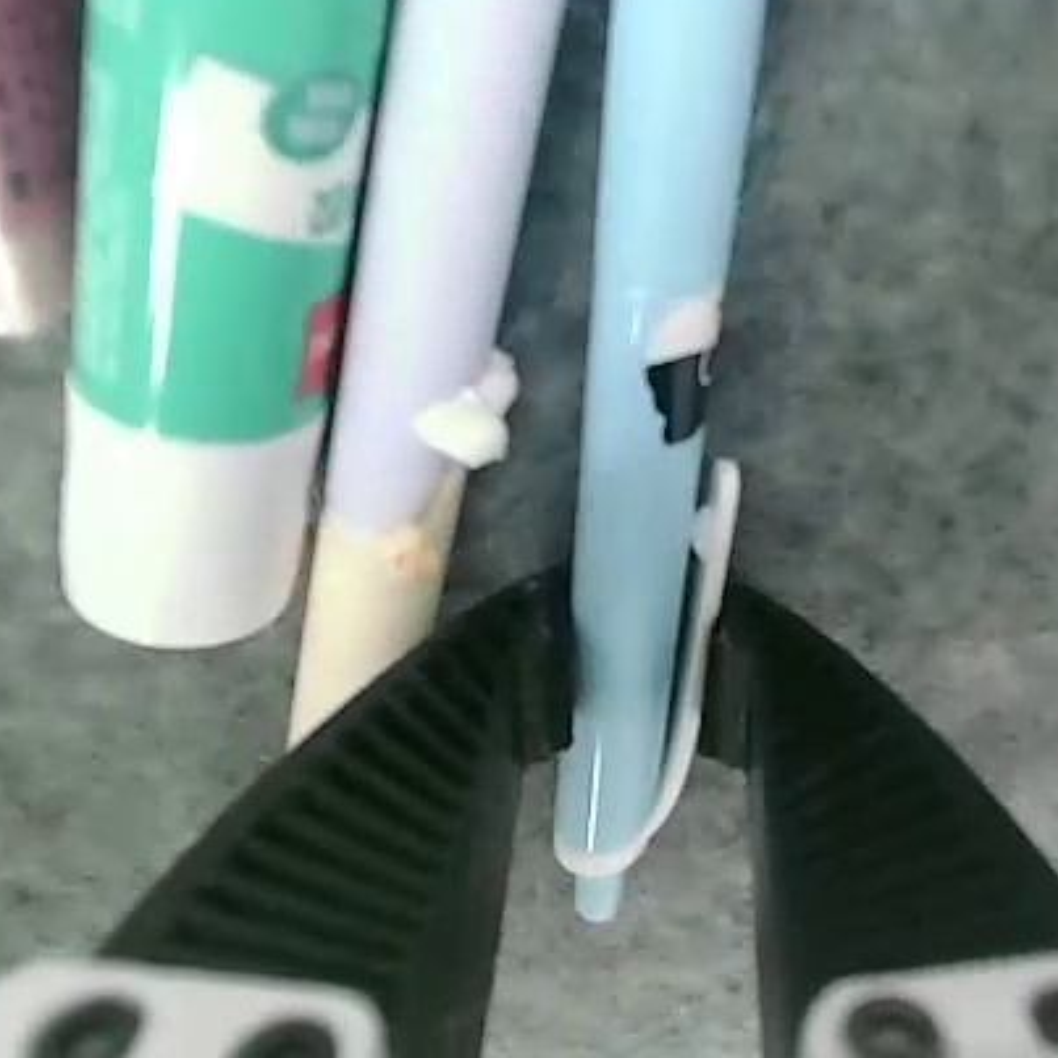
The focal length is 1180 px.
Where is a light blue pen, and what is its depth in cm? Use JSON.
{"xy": [668, 192], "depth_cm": 10.1}
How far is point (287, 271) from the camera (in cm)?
9.7
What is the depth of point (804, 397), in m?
0.118
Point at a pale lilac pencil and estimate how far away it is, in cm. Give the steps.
Position in the image: (458, 166)
Edge pixels: (361, 256), (509, 280)
Span in the image = sqrt((509 - 361)^2 + (280 - 256)^2) = 150 px
Real span: about 1.3 cm
Distance = focal length * real span / span in the image = 1180 * 1.3 / 150 = 10.2 cm
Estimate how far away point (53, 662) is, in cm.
13.0
